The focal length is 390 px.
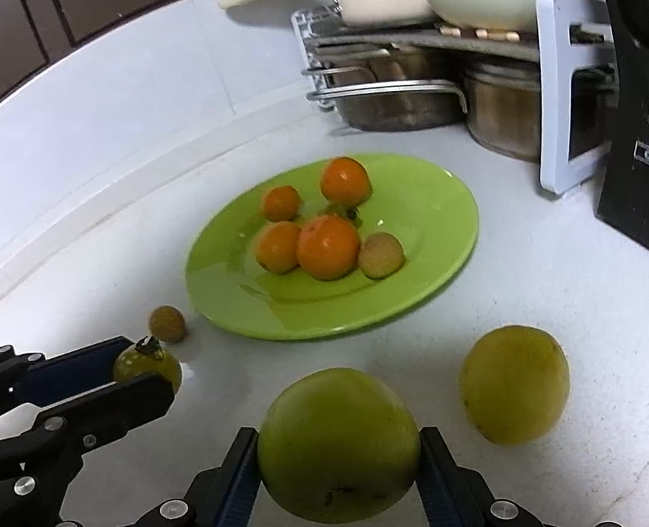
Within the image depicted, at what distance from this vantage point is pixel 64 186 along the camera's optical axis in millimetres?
460

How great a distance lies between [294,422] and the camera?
9.5 cm

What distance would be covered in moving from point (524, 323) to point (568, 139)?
5.97 inches

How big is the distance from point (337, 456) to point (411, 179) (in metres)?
0.266

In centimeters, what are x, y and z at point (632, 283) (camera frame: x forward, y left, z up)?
(19.3, -20.0, -0.3)

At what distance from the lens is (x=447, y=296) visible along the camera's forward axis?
0.224 meters

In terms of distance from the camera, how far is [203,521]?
66 mm

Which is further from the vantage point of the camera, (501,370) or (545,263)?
(545,263)

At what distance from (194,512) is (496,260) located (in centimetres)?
23.0

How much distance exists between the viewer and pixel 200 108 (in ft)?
1.670

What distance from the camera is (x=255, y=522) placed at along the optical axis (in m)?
0.145

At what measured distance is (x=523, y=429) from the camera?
0.403 ft

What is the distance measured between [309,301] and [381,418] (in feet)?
0.480

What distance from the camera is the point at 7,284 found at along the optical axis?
0.450m

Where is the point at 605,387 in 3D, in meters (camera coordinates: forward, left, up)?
(0.149, -0.142, -0.056)

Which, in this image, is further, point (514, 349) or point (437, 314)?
point (437, 314)

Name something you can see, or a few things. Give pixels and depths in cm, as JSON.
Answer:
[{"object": "large green round fruit", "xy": [339, 444], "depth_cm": 8.8}]
